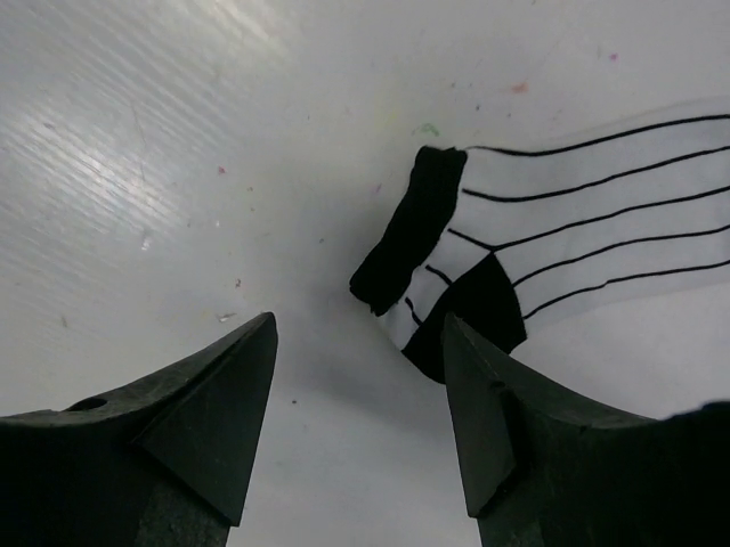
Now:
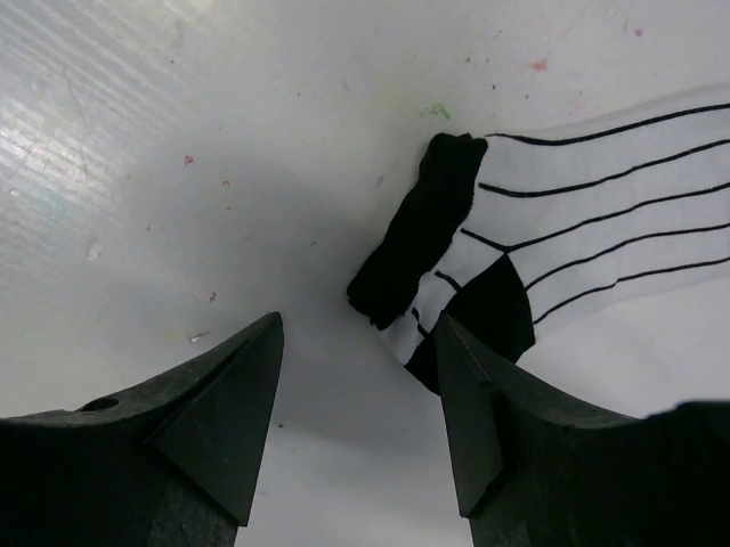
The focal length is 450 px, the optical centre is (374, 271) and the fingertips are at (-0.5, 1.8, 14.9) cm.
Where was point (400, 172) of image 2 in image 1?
[396, 181]
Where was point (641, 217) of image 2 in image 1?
[626, 221]
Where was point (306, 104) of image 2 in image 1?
[314, 125]
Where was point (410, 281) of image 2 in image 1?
[403, 274]
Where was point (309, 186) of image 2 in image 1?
[318, 192]
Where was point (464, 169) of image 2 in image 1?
[448, 176]
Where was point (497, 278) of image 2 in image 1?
[486, 275]
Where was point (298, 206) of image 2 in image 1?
[309, 209]
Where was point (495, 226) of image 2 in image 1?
[480, 227]
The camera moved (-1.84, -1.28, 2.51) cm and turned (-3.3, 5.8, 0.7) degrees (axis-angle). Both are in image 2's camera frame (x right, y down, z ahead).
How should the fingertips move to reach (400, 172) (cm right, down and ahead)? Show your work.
Same point in image 1: (396, 181)
Lens distortion: small
Corrected for the turn = (396, 181) rotated by (3.3, -5.8, -0.7) degrees = (349, 154)
Shift in x = 349 - 400 = -51 px
Pixels from centre = 349 - 374 = -25 px
Depth = (focal length · move right - pixels from centre · move ahead) / shift = (450 · (-1.84) - (-25) · 2.51) / (-51) = (-828 - (-62.75)) / (-51) = -765.25 / (-51) = 15.0 cm
Right of the camera = (x - centre x) · depth / focal length = (400 - 374) · 15.0 / 450 = 0.9 cm
Down from the camera = (y - centre y) · depth / focal length = (172 - 271) · 15.0 / 450 = -3.3 cm
Offset = (right, down, depth) - fingertips = (0.9, -3.3, 15.0) - (-0.5, 1.8, 14.9) = (1.4, -5.1, 0.1) cm
Between the fingers? no
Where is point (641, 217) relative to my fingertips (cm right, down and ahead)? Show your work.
Same point in image 1: (626, 221)
Lens distortion: small
Corrected for the turn = (626, 221) rotated by (3.3, -5.8, -0.7) degrees = (570, 195)
Shift in x = 570 - 641 = -71 px
Pixels from centre = 570 - 374 = 196 px
Depth = (focal length · move right - pixels from centre · move ahead) / shift = (450 · (-1.84) - 196 · 2.51) / (-71) = (-828 - 491.96) / (-71) = -1319.96 / (-71) = 18.6 cm
Right of the camera ≈ 11.2 cm
Down from the camera ≈ -2.3 cm
Offset = (right, down, depth) - fingertips = (11.2, -2.3, 18.6) - (-0.5, 1.8, 14.9) = (11.7, -4.1, 3.7) cm
Between the fingers? no
